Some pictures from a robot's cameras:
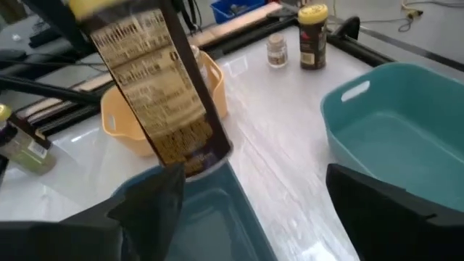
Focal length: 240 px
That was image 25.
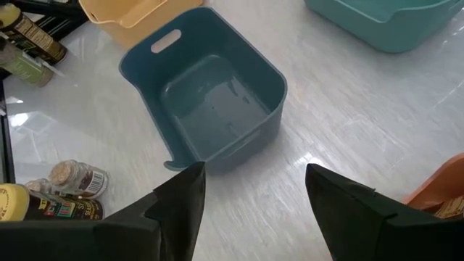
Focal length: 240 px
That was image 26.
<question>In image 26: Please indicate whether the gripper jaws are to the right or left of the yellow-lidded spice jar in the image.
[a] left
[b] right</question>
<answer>[b] right</answer>
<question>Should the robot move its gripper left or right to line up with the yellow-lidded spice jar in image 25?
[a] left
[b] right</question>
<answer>[b] right</answer>
